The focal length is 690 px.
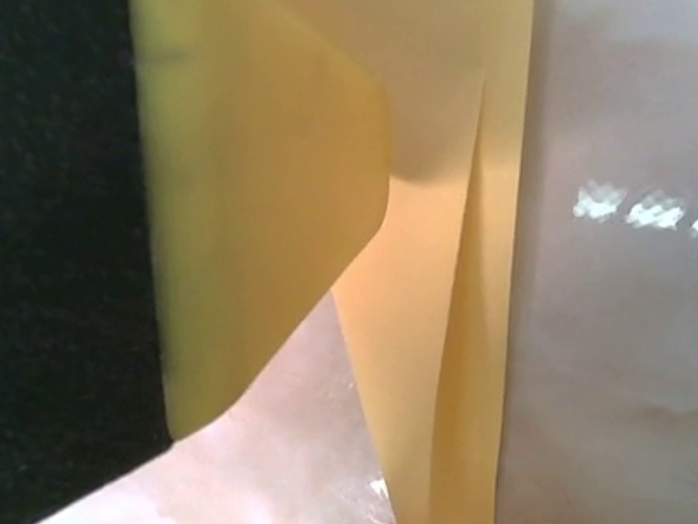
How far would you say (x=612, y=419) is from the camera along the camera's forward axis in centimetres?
7.8

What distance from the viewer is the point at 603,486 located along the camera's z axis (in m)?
0.079

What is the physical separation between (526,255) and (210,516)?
7.3 centimetres

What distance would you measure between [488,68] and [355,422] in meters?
0.051

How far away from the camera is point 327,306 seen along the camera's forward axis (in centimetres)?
9.8

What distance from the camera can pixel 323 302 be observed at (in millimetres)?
99

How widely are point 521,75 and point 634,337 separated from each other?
0.107 feet

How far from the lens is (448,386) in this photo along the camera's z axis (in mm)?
88

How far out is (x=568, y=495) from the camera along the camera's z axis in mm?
81

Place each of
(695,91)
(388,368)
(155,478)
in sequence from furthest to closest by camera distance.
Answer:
(155,478) → (388,368) → (695,91)

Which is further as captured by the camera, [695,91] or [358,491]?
[358,491]

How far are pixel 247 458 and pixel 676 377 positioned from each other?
67 mm

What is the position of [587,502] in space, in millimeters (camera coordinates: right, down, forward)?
(29, 29, 80)

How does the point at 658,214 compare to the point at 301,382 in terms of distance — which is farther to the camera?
the point at 301,382

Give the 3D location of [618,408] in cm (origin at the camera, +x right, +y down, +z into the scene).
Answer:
(3.1, 1.7, 7.7)

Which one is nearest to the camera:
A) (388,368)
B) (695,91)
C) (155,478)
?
(695,91)

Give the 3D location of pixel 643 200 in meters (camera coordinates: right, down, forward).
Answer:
(0.032, -0.007, 0.074)

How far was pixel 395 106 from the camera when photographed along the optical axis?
0.089 meters

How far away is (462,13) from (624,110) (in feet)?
0.075

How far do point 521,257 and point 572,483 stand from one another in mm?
28

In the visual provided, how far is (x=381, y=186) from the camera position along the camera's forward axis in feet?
0.288

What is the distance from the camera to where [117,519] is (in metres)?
0.131

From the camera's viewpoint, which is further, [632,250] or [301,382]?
[301,382]
